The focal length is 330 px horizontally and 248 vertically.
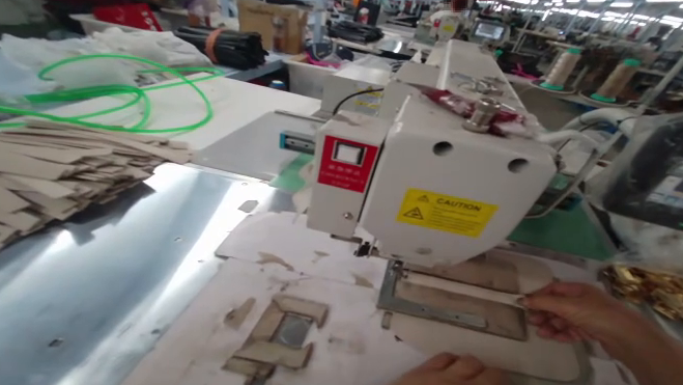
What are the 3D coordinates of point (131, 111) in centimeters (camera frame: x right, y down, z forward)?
(-42.0, -21.9, 71.6)

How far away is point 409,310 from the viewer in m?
0.341

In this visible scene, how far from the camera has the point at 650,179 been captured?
0.941 feet

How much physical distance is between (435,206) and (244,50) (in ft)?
4.584

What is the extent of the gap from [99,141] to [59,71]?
0.455 m

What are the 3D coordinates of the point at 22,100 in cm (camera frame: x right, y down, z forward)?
(-58.5, -22.9, 67.6)

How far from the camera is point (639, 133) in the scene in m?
0.280

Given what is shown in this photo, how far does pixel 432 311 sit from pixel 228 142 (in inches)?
21.21

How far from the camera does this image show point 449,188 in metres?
0.212

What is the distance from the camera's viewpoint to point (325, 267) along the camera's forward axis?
39.0 cm

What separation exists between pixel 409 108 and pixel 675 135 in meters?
0.241

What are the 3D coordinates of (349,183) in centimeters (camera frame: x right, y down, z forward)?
(0.7, -0.9, 24.1)

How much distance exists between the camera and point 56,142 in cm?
51.2

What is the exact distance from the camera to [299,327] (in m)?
0.322

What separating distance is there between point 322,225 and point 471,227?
121 millimetres

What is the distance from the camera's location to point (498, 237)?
0.757 feet

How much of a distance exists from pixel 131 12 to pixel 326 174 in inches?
98.94

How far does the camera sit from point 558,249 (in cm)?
46.8
